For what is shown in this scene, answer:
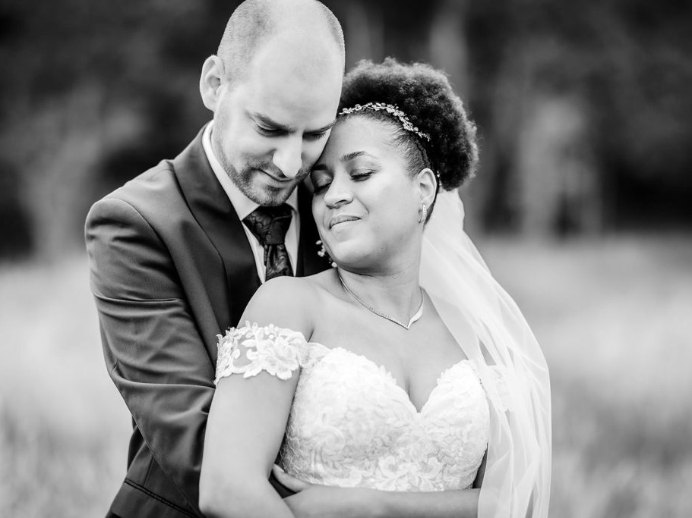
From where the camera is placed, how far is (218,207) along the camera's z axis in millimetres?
3042

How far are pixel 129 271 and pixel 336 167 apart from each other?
832mm

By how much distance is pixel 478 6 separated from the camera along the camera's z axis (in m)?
17.0

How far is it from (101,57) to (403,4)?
21.0 ft

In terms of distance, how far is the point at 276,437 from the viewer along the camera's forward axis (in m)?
2.54

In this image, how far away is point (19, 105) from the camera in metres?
16.6

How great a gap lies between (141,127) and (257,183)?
15.1 meters

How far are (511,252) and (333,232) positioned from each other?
34.8ft

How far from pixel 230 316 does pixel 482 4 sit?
15.4 m

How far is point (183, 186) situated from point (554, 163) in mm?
15396

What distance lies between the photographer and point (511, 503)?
2892 mm

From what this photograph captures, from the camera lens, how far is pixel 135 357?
8.94 ft

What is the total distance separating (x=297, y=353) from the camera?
2653 mm

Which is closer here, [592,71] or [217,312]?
[217,312]

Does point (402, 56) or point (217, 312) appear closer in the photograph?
point (217, 312)

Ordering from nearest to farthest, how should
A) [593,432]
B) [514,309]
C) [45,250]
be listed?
[514,309] < [593,432] < [45,250]

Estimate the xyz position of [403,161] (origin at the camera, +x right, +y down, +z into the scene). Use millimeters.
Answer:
(218, -367, 3083)

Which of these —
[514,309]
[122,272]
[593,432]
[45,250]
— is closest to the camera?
[122,272]

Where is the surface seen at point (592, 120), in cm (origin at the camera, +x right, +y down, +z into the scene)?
(519, -292, 1716)

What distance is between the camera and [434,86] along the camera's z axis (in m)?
3.32

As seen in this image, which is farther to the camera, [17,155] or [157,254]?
[17,155]

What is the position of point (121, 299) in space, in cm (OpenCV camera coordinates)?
(-77, 14, 280)

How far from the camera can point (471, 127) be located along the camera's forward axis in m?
3.41
